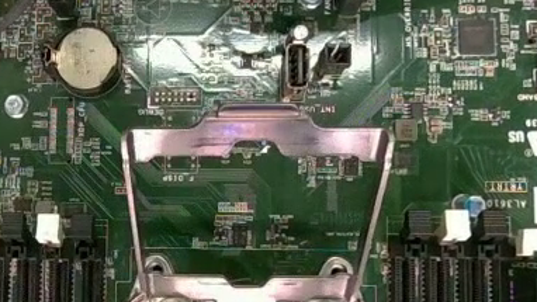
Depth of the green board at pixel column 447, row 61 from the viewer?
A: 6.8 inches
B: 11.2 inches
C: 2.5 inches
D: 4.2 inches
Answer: A
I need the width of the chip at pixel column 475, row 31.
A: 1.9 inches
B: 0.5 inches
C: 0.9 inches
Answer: B
